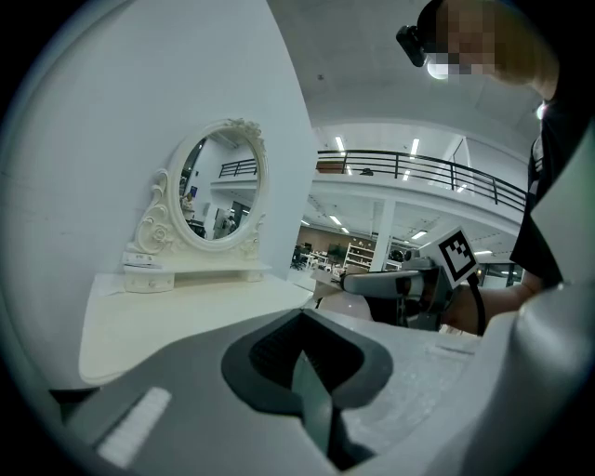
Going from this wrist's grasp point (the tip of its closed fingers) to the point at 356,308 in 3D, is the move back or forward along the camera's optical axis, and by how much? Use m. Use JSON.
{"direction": "forward", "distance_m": 0.067}

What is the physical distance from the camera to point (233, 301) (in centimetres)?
50.9

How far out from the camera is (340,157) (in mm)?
3329

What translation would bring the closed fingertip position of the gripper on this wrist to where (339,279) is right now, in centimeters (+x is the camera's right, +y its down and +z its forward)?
(5.1, 0.4, 8.2)

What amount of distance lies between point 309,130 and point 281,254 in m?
1.210

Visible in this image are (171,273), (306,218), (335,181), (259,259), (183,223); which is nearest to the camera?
(171,273)

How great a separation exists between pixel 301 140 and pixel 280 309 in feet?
4.192

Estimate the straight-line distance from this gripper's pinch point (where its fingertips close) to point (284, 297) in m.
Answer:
0.653

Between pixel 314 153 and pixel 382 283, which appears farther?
pixel 314 153

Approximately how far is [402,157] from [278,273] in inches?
153.40

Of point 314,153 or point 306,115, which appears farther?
point 314,153

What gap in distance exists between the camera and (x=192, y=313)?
34.6 centimetres

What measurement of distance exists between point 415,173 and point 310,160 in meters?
3.061

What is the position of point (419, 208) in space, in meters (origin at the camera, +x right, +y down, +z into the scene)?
(2.671, -0.672, 2.502)

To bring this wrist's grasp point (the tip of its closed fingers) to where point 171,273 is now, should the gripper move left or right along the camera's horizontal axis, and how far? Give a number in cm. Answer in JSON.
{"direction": "left", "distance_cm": 45.7}

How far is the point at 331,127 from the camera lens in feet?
12.730

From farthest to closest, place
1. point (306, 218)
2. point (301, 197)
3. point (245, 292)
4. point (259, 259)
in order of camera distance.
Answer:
point (306, 218) > point (301, 197) > point (259, 259) > point (245, 292)

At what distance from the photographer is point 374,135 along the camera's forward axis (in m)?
3.624

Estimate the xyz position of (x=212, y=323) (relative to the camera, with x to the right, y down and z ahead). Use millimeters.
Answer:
(-257, 253, 342)

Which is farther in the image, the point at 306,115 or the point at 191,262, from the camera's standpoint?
the point at 306,115

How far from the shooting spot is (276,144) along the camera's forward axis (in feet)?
2.710

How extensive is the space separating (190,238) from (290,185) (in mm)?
823

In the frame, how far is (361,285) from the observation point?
0.164 metres

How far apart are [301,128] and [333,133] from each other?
163.03 inches

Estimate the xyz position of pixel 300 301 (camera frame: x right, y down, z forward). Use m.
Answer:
(0.011, 0.330, 0.700)

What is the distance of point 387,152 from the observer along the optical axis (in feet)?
9.241

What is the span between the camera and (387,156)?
289.3cm
